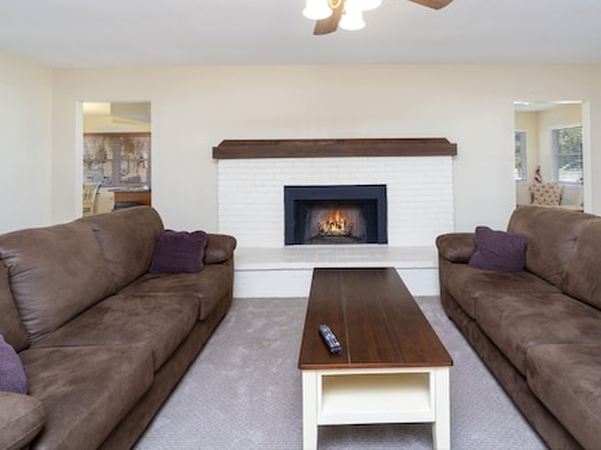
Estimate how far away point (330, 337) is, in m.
1.616
